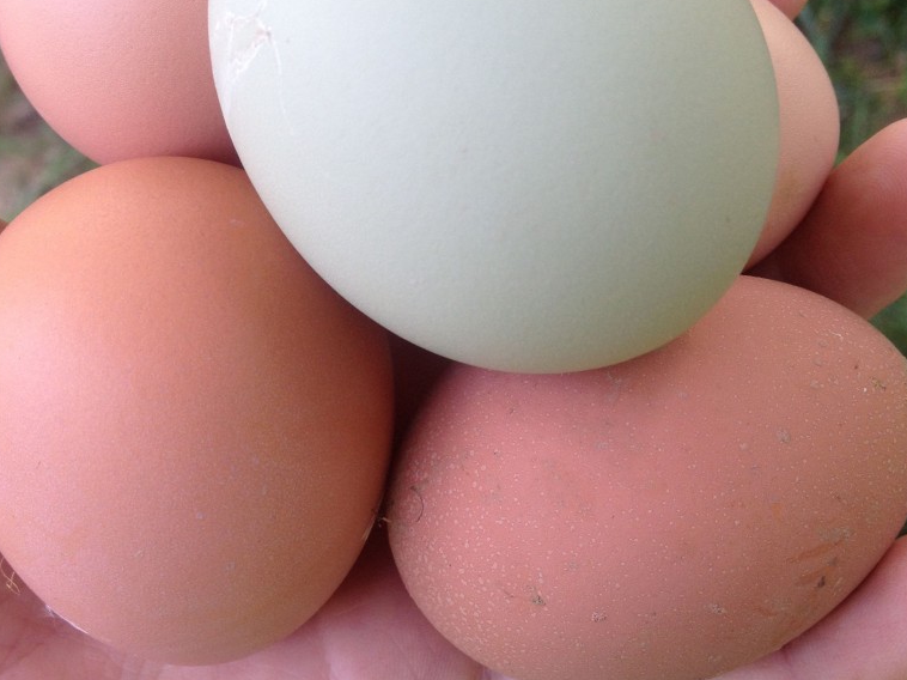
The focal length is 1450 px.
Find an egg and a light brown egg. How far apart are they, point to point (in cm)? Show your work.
Egg: pixel (489, 84), depth: about 12.7 cm
Light brown egg: pixel (168, 412), depth: about 14.0 cm
Difference in the image plane: about 4.3 cm
Depth difference = 14.0 - 12.7 = 1.3 cm
Distance = sqrt(difference in the image plane^2 + depth difference^2) = sqrt(4.3^2 + 1.3^2) = 4.5 cm
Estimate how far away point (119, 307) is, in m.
0.14
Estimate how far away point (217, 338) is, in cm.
14.3
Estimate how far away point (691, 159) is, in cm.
13.1
